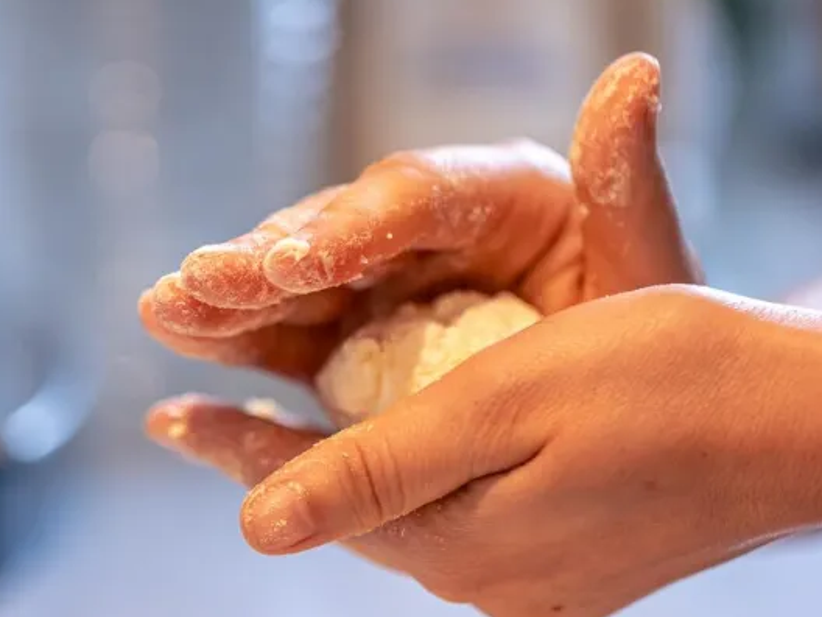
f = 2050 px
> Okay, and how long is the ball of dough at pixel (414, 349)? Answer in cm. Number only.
5.2
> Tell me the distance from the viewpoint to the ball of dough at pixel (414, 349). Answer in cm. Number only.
47.6
